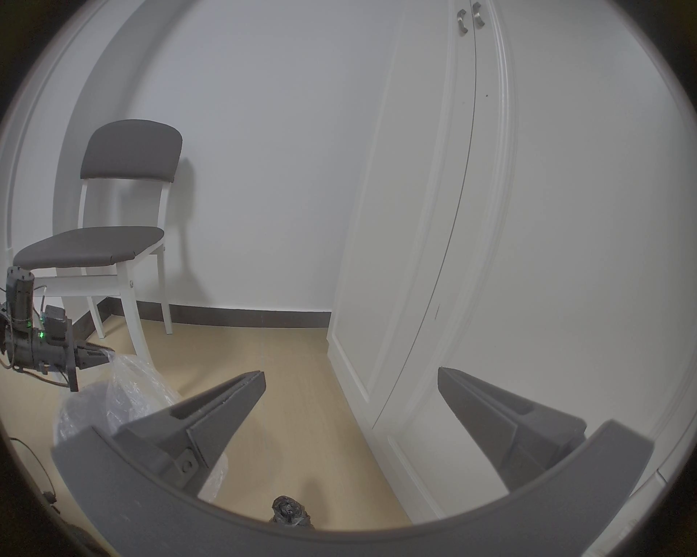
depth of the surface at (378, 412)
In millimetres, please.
369 mm

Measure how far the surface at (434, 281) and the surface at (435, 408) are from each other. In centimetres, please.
19.7 cm

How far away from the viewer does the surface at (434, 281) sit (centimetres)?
27.2 cm

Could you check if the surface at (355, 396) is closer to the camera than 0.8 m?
Yep

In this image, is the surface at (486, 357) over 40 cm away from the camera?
Nope

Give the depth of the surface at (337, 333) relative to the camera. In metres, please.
0.642 m

